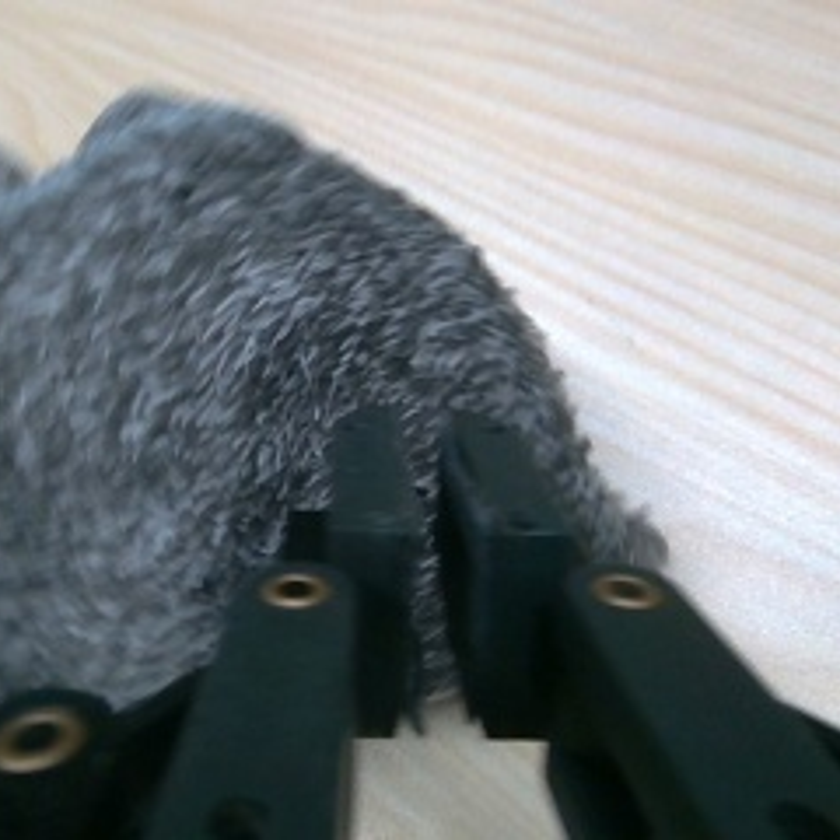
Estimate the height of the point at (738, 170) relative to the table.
About 0.000 m.
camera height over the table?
About 0.147 m.
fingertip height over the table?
About 0.044 m.
